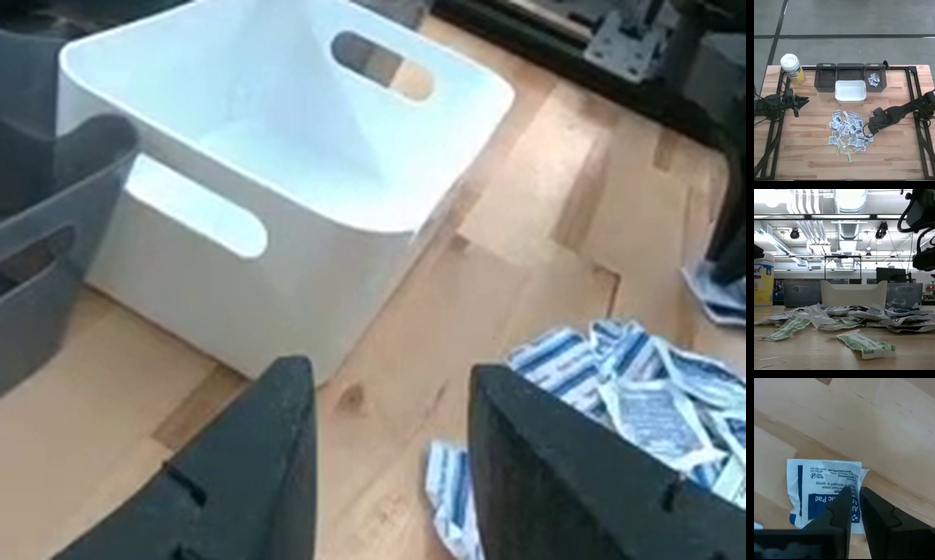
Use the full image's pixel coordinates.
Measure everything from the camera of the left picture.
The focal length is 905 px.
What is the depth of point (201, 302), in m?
0.330
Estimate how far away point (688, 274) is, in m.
0.542
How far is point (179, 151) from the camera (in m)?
0.296
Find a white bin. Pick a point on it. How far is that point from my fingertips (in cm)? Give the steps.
Where the fingertips would meet: pixel (403, 391), depth ≈ 11.0 cm
White bin: pixel (287, 151), depth ≈ 47.9 cm
Forward = object depth - fingertip depth = 47.9 - 11.0 = 36.9 cm
Right of the fingertips ≈ -2.7 cm
Down from the fingertips ≈ -6.3 cm
Straight-line distance = sqrt(forward^2 + right^2 + down^2) = sqrt(36.9^2 + (-2.7)^2 + (-6.3)^2) = 37.5 cm
